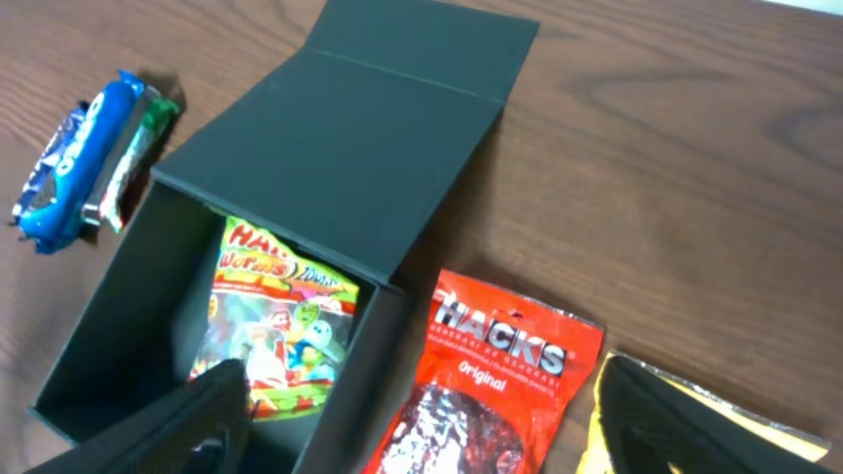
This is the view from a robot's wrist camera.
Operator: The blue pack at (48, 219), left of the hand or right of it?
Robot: left
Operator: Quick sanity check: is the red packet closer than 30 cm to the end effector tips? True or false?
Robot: true
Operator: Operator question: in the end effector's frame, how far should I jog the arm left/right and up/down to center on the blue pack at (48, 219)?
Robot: left by 33.4 cm and down by 7.4 cm
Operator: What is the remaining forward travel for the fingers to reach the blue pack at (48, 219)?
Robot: 27.7 cm
